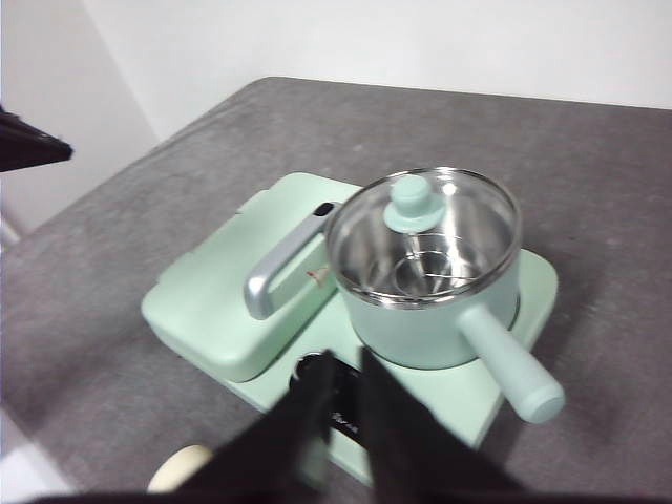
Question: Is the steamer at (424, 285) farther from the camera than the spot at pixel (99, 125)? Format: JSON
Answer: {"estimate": false}

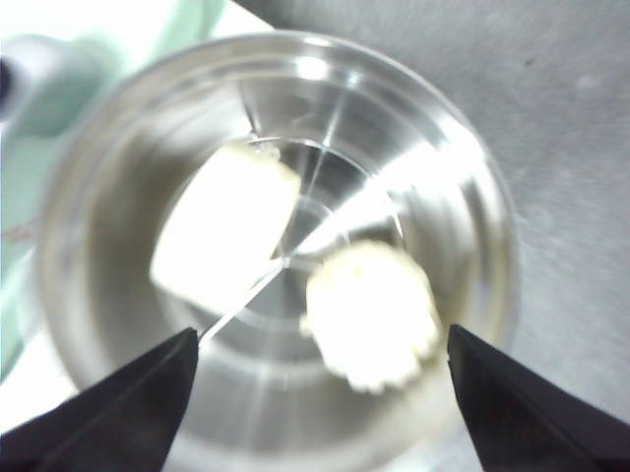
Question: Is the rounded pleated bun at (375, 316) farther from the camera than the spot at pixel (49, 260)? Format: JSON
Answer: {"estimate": true}

